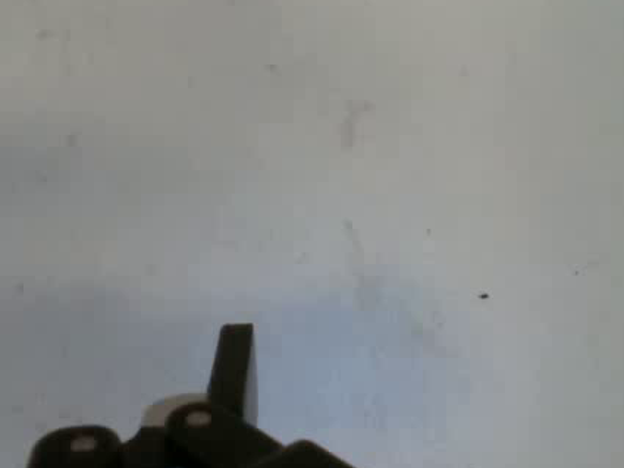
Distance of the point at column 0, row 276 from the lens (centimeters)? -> 27.5 cm
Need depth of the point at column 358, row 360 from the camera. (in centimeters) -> 27.8 cm
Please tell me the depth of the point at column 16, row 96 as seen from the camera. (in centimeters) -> 29.7 cm
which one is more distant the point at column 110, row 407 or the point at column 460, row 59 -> the point at column 460, row 59
